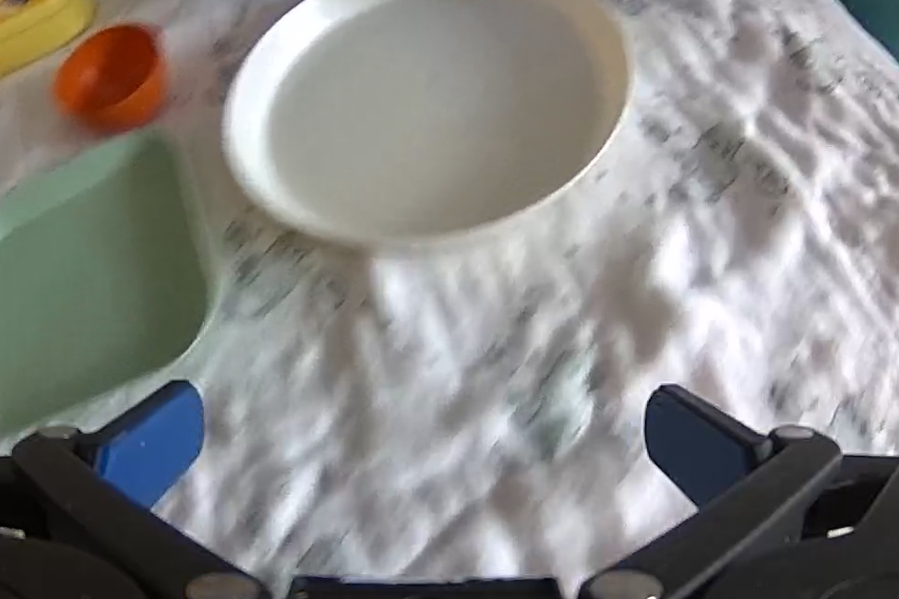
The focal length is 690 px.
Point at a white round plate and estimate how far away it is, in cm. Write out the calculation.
Pixel: (434, 95)
Edge pixels: (231, 165), (622, 33)
Span in pixels = √((622 − 231)² + (165 − 33)²) = 413 px
Real span ≈ 18.9 cm
Distance from the camera = focal length × real span ÷ span in pixels = 690 × 18.9 ÷ 413 = 31.6 cm
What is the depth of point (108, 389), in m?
0.26
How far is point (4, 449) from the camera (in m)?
0.25
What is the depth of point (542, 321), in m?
0.24
